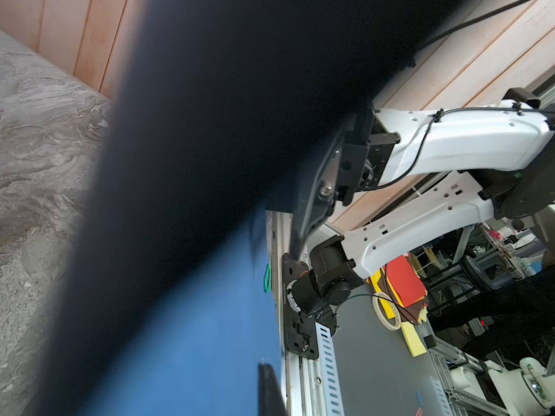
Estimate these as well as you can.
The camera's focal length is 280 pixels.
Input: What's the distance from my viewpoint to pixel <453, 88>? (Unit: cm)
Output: 62.6 cm
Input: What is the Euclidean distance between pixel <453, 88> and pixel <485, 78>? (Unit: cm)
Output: 5.9 cm
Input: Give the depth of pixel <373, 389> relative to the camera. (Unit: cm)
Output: 52.3 cm
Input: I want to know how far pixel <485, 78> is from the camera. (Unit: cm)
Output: 61.7 cm
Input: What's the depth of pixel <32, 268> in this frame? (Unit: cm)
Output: 28.8 cm
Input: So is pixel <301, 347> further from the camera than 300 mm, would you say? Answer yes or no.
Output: Yes
